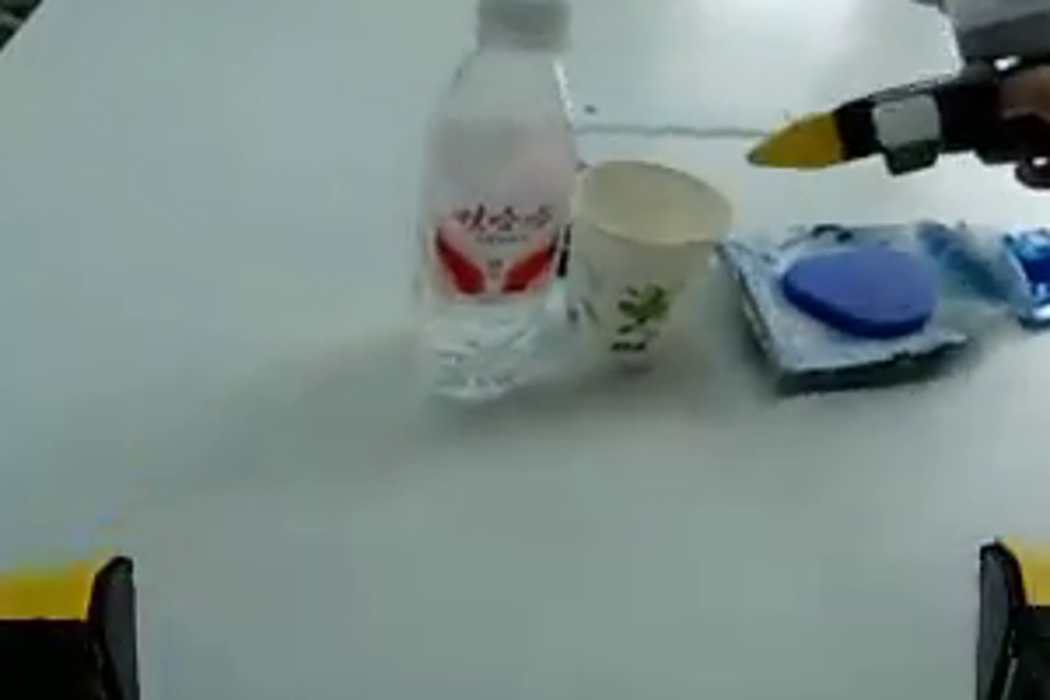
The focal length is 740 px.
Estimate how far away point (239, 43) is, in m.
0.58
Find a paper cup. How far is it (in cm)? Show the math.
Position in the image: (628, 295)
Opposite edges: (588, 334), (671, 168)
Size in the image = √((671 - 588)² + (334 - 168)²) = 186 px
Actual size ≈ 8.6 cm
Depth = focal length × actual size / size in the image = 740 × 8.6 / 186 = 34.2 cm
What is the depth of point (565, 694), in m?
0.21
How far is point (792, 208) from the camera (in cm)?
50.3
